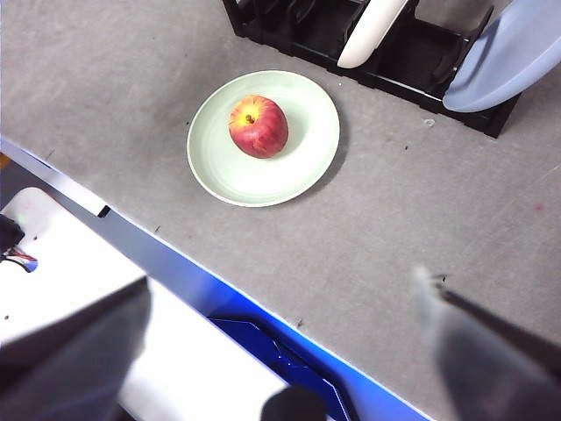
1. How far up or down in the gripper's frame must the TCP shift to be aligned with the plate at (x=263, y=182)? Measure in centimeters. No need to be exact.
down 8
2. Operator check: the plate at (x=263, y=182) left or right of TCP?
left
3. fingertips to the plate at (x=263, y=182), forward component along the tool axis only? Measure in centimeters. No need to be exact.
37
